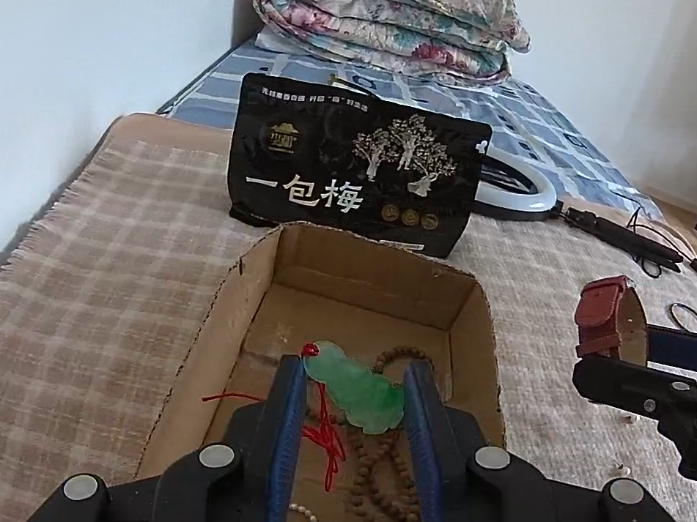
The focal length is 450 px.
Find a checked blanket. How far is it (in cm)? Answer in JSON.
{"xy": [56, 337], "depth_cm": 27.4}
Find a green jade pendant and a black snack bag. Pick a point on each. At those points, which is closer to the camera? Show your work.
Green jade pendant: at (359, 392), depth ≈ 12.0 cm
Black snack bag: at (357, 176), depth ≈ 42.3 cm
Comparison: 12.0 < 42.3
Answer: green jade pendant
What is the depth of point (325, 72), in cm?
100.3
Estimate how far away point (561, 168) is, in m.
0.857
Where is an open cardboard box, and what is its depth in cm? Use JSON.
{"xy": [478, 307], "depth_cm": 32.5}
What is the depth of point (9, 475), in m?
0.190
